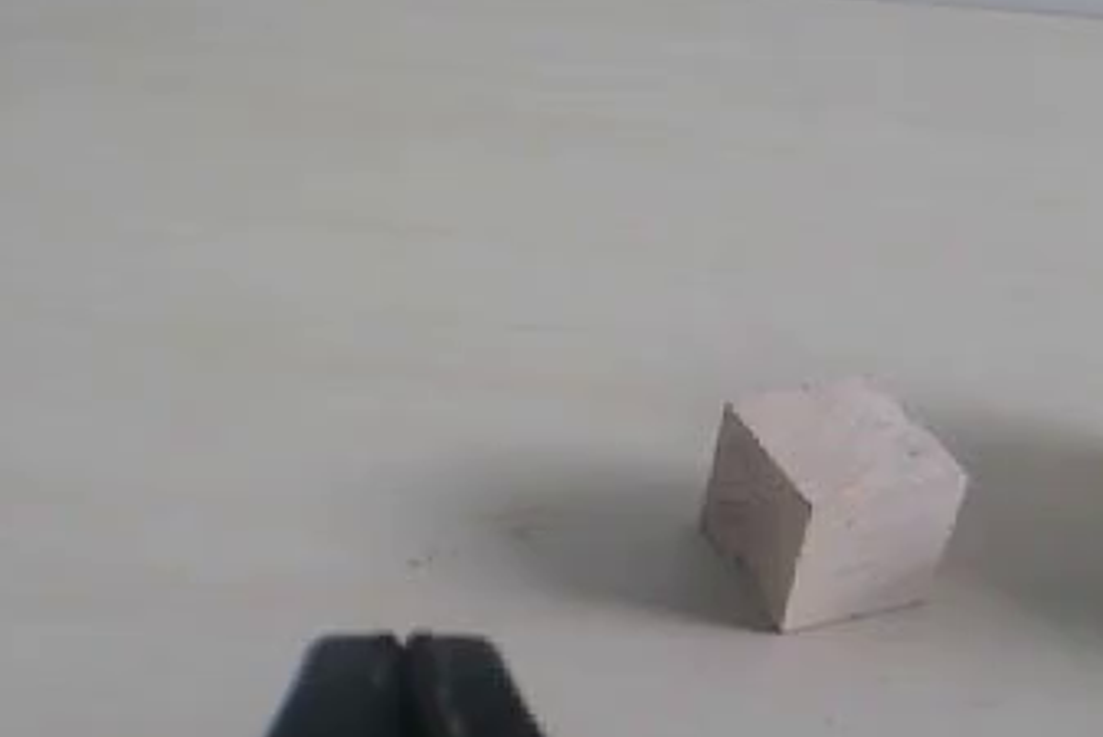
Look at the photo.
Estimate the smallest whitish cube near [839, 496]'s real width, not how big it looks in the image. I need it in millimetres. 61
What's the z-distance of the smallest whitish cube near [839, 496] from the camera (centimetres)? 34.8
